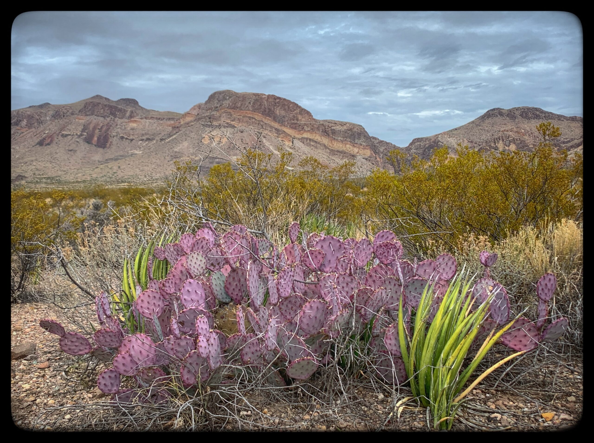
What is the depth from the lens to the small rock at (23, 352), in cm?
287.3
